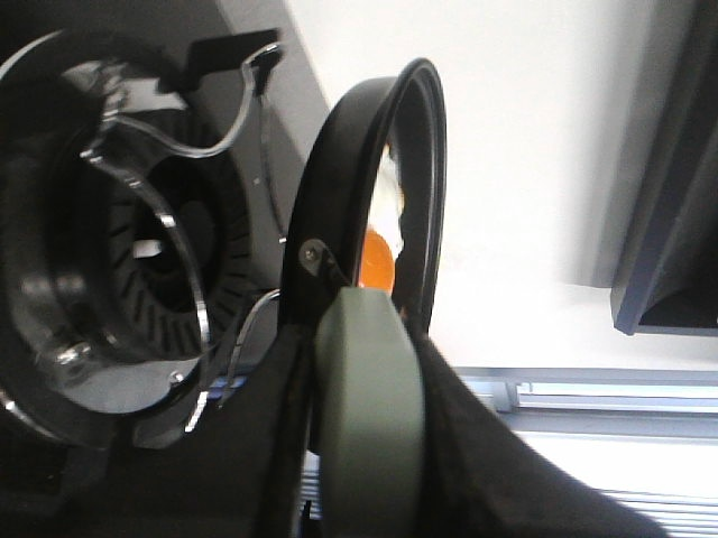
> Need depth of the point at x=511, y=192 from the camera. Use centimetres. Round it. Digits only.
64
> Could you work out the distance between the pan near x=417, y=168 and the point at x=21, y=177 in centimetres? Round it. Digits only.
16
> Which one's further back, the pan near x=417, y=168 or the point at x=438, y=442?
pan near x=417, y=168
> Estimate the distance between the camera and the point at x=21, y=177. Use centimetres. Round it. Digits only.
19
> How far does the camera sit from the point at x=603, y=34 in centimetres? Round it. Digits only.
45
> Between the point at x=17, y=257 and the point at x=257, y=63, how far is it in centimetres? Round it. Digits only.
13
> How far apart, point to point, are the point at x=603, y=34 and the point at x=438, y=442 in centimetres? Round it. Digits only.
45
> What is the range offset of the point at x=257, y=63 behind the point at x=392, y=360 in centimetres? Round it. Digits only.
16
